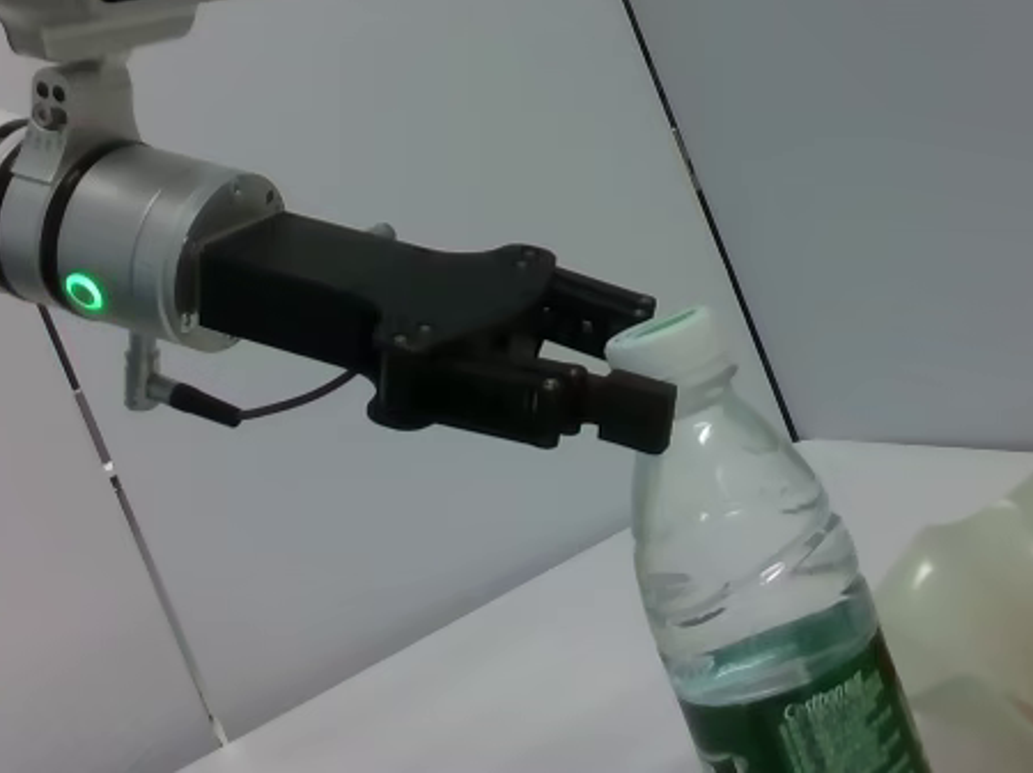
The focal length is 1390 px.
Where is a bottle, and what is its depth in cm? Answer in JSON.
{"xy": [760, 611], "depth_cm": 36.0}
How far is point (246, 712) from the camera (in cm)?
81.8
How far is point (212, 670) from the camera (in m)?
0.812
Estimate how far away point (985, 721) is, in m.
0.394
